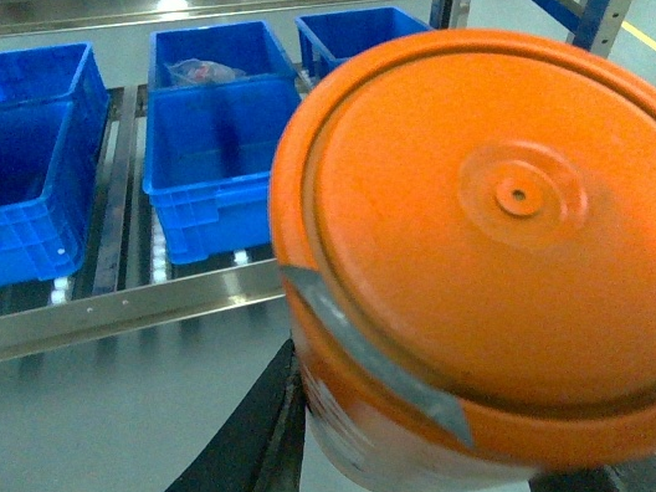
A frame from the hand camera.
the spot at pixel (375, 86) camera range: 0.063 metres.
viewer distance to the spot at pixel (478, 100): 0.062 metres.
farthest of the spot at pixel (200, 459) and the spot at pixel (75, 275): The spot at pixel (75, 275).
